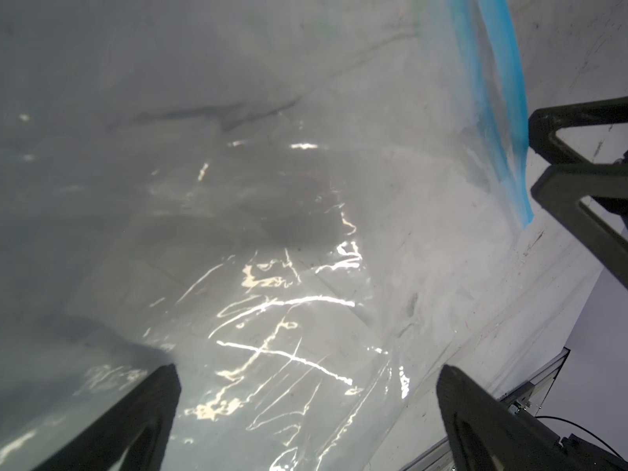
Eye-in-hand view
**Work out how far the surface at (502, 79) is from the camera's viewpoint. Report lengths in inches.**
~6.0 inches.

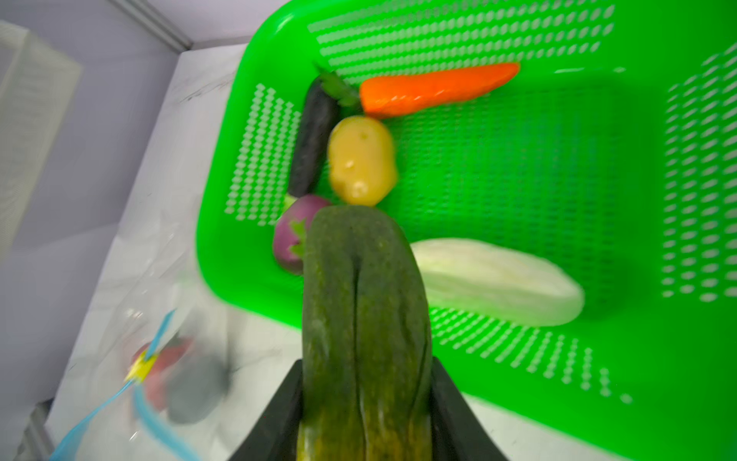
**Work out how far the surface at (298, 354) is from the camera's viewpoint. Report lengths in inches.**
~11.0 inches.

